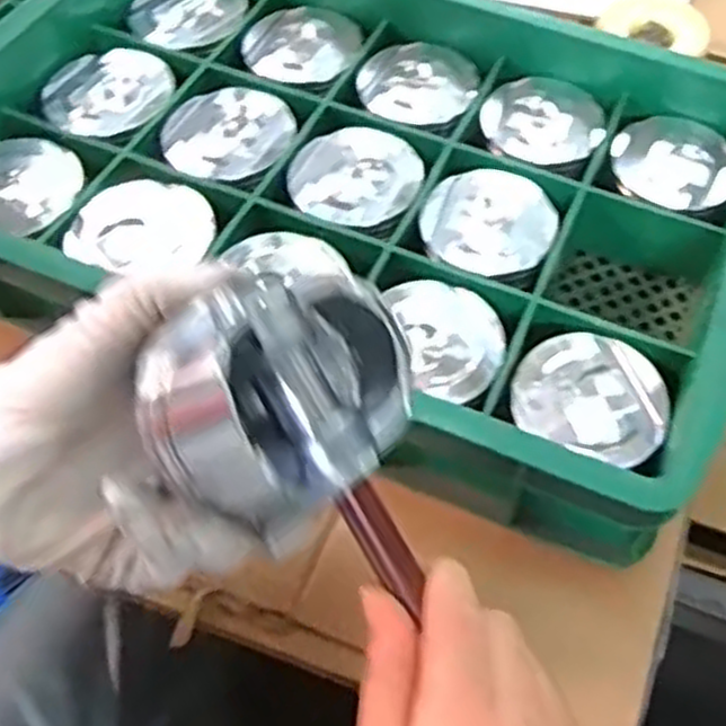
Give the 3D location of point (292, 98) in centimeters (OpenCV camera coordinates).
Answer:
(-4.7, -18.1, 58.7)

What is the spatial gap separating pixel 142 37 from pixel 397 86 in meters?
0.191

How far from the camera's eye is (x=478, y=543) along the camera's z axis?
48.5cm

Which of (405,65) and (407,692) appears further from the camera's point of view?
(405,65)

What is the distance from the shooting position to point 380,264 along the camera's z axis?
1.681 feet

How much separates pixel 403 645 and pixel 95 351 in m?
0.151

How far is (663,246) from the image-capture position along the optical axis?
54.3cm

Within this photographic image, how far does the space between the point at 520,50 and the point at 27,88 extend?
33.7 cm

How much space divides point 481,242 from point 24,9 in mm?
346

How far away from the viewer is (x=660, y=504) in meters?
0.391

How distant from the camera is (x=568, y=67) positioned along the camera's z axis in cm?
58.6

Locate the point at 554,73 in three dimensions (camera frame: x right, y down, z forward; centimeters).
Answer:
(13.7, -20.7, 59.0)

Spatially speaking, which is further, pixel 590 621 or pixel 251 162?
pixel 251 162

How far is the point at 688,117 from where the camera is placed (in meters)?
0.558

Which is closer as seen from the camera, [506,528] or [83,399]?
[83,399]

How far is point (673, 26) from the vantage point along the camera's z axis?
25.14 inches

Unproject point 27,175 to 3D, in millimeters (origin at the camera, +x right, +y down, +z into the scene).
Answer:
(-206, -119, 565)

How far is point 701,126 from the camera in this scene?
55.4 centimetres

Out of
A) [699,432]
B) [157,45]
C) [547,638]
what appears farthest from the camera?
[157,45]

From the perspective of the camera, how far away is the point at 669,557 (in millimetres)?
485

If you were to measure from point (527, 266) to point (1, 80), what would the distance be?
0.363 m

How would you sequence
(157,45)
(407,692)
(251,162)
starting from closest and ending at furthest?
1. (407,692)
2. (251,162)
3. (157,45)

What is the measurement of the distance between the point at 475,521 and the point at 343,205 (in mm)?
207
